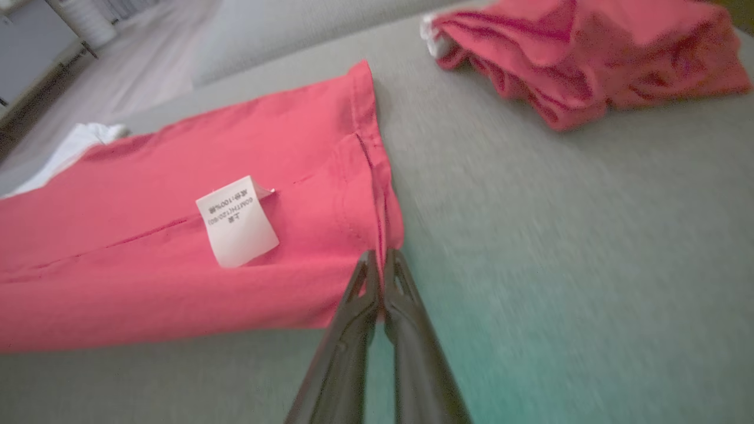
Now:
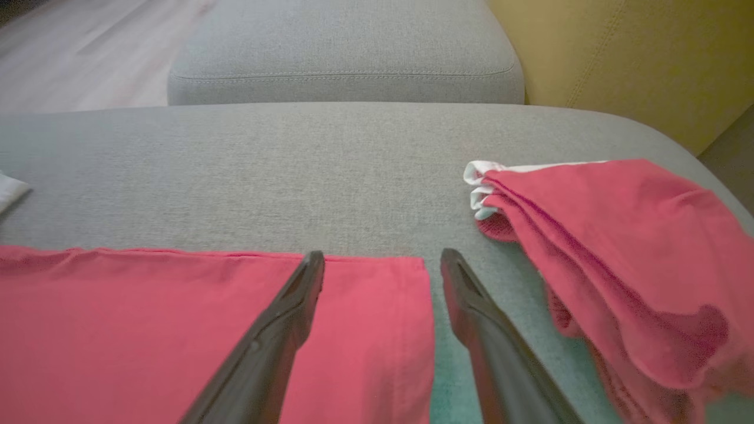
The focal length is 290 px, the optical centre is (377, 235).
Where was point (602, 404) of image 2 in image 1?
[546, 134]
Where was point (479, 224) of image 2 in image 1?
[439, 62]
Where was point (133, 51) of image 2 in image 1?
[156, 97]
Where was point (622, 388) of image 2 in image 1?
[544, 99]
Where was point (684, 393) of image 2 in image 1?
[578, 70]
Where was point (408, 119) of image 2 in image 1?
[380, 30]
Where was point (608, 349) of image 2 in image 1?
[522, 70]
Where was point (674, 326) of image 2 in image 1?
[555, 28]
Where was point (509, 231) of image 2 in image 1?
[458, 54]
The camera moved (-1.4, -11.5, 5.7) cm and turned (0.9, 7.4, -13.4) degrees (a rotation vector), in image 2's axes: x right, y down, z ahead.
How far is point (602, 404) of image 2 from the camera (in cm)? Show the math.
In image 1: (546, 134)
Lens distortion: too large to triangulate
Depth ≈ 13.1 cm
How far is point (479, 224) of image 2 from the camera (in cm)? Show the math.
In image 1: (439, 62)
Lens distortion: small
Corrected for the turn = (439, 62) rotated by (-0.9, -7.4, 13.4) degrees = (437, 87)
Parallax in y = 87 - 224 = -137 px
Pixels from centre = 87 - 235 = -148 px
Depth = (focal length * move down - pixels from centre * move ahead) / parallax = (290 * (-11.5) - (-148) * 5.7) / (-137) = (-3335 - (-843.6)) / (-137) = -2491.4 / (-137) = 18.2 cm
